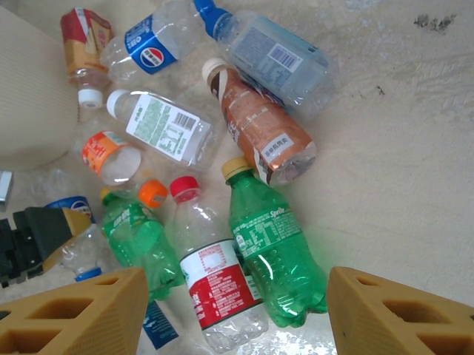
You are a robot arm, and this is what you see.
Is the brown bottle @ (264, 133) found to the left or right of the Pepsi bottle @ (152, 48) in this wrist-cam image?
Answer:
Right
If the gripper wants to steer clear of the green Sprite bottle @ (278, 259), which way should it move laterally?
Answer:
Left
Left or right: which way does the Pepsi bottle @ (152, 48) travel to reach the pale blue label @ (274, 55) in this shot?
Answer:
Right
In the wrist camera image, does the white-labelled bottle @ (163, 129) need to be moved right or left to be at the brown bottle @ (264, 133)?
Answer:
Right
Looking at this photo, which direction (right or left) should the gripper shift to line up with the red-labelled bottle @ (218, 285)?
Answer:
Left
Down or up in the picture: which way must the pale blue label @ (274, 55) go to end up at the white-labelled bottle @ (163, 129)?
Answer:
Down
The gripper should line up with the Pepsi bottle @ (152, 48). Does that mean moving down or up in the image?
Answer:
Up
If the gripper travels 340 millimetres the way it's pointing, do its fingertips stop short of the point level with the brown bottle @ (264, 133)? (yes/no)
Answer:
No
